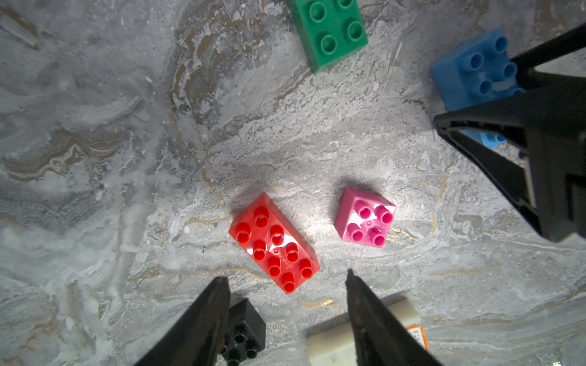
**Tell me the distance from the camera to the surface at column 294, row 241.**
14.4cm

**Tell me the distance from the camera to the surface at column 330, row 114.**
14.4cm

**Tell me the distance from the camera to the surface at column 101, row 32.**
12.4cm

